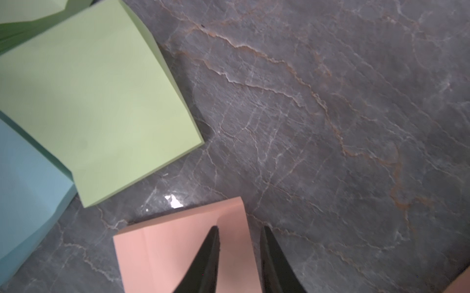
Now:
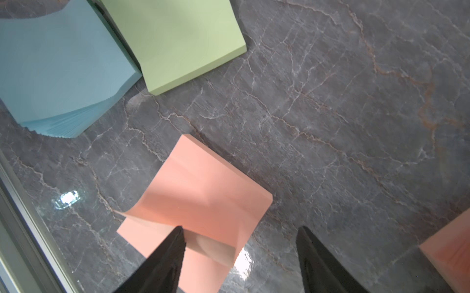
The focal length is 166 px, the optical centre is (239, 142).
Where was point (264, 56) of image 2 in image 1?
[226, 145]
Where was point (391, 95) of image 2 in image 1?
[362, 178]
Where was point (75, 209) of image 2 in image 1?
out of view
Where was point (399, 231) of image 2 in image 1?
out of view
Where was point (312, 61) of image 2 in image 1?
[279, 147]
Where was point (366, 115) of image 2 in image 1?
[339, 202]
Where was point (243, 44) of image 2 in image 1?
[199, 142]
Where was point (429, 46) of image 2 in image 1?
[392, 125]
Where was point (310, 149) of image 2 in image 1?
[286, 245]
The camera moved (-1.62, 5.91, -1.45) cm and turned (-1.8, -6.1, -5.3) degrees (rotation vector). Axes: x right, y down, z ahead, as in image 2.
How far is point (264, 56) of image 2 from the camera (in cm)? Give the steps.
Same point in image 1: (226, 145)
Lens distortion: small, but non-square pixels can throw off triangulation
Depth by eye ≈ 12.6 cm
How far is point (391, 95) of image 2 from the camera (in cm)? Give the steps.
Same point in image 1: (362, 178)
Lens distortion: small
Without the rotation = (362, 178) rotated by (1.8, 6.1, 5.3) degrees = (387, 189)
Disparity in y = 189 - 95 = 94 px
Pixels from centre = 189 - 142 = 47 px
Depth = (focal length · move down - pixels from centre · move ahead) / disparity = (166 · 5.91 - 47 · (-1.45)) / 94 = (981.06 - (-68.15)) / 94 = 1049.21 / 94 = 11.2 cm
